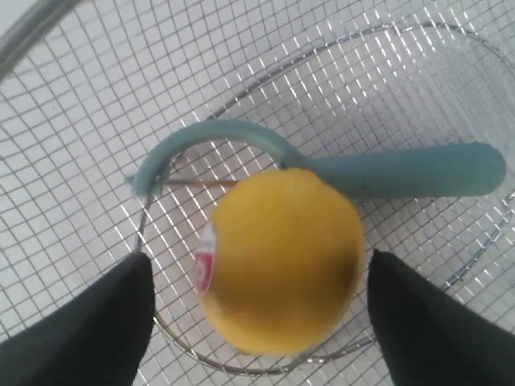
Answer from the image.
> If a caption for this image read 'the lemon @ (276, 311) is on the right, the peeler handle @ (463, 169) is on the left', would the caption contain an error?
Yes.
> Would you be wrong to say the peeler handle @ (463, 169) is in neither the centre nor the left of the picture?
No.
> If the items were numbered upward starting from the bottom of the picture, which of the lemon @ (276, 311) or the peeler handle @ (463, 169) gets the larger number?
The peeler handle.
> A gripper starting at the camera moves straight at a fixed speed. Which of the lemon @ (276, 311) or the peeler handle @ (463, 169) takes less time to reach?
The lemon.
> If you crop this photo from the bottom edge upward, is the peeler handle @ (463, 169) the last of the two to be cut away, compared with the lemon @ (276, 311)?
Yes.
